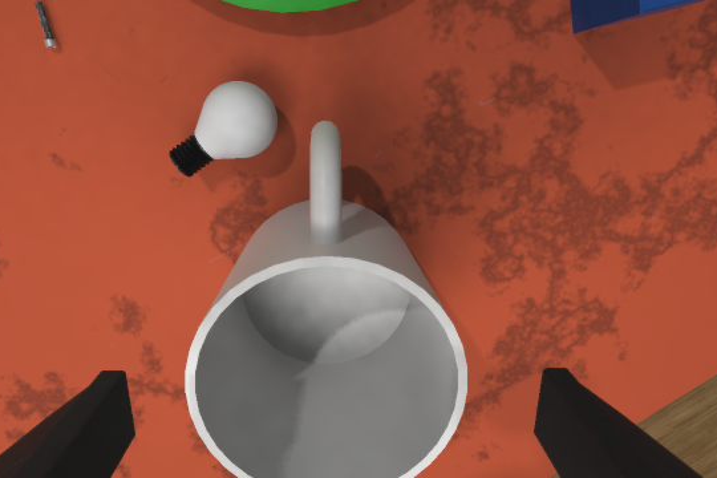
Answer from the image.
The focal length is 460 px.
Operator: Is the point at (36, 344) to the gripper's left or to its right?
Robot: left
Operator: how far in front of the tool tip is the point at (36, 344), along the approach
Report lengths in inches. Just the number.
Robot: 4.5
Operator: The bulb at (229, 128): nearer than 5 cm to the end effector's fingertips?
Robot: No
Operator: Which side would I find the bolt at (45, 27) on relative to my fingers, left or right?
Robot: left
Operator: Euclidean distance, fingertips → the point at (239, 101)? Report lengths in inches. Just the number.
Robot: 4.7
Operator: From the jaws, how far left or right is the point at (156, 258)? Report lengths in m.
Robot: left by 0.086
